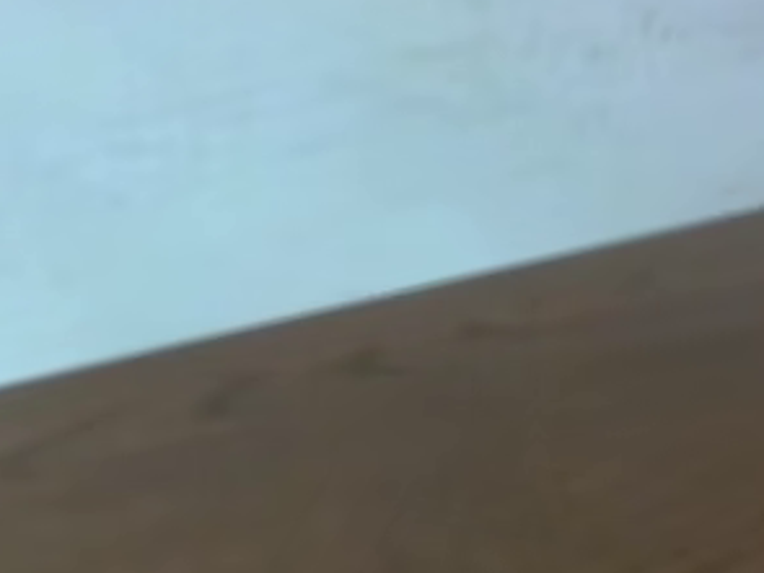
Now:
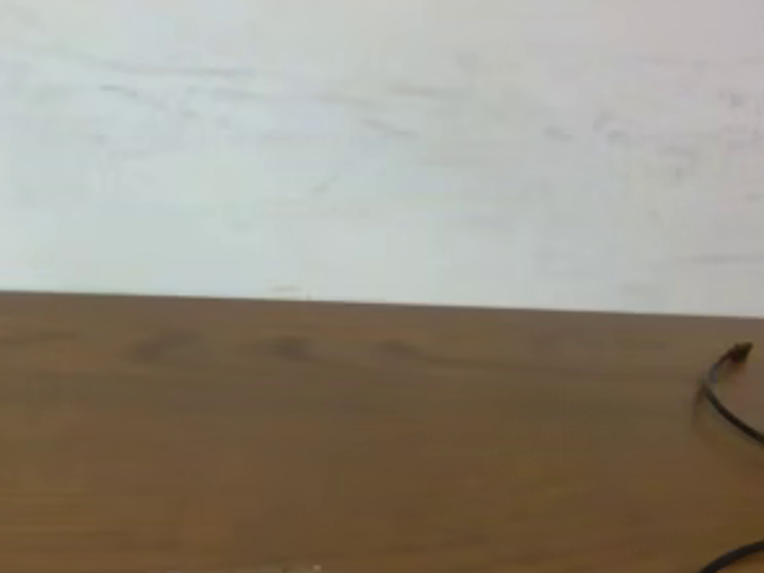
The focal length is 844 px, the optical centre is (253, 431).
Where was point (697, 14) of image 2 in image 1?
out of view
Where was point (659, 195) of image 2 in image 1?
[732, 81]
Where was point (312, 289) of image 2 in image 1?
[371, 285]
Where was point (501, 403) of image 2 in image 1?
[604, 367]
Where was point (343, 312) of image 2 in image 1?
[410, 301]
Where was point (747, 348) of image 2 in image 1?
out of view
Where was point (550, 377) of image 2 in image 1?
[653, 320]
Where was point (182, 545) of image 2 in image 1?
out of view
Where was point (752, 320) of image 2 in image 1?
out of view
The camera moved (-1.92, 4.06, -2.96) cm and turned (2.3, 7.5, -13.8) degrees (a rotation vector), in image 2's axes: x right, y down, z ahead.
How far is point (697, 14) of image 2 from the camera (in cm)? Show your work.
Match in image 1: out of view, so can't triangulate
Depth by eye ≈ 55.4 cm
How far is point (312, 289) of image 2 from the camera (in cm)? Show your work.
Match in image 1: (371, 285)
Lens distortion: small
Without the rotation = (371, 285) rotated by (-2.3, -7.5, 13.8) degrees = (287, 340)
Disparity in y = 340 − 289 = 51 px
Pixels from centre = 340 − 431 = -91 px
Depth = (focal length × move down − pixels from centre × move ahead) / disparity = (844 × 4.06 − (-91) × (-2.96)) / 51 = (3426.64 − 269.36) / 51 = 3157.28 / 51 = 61.9 cm
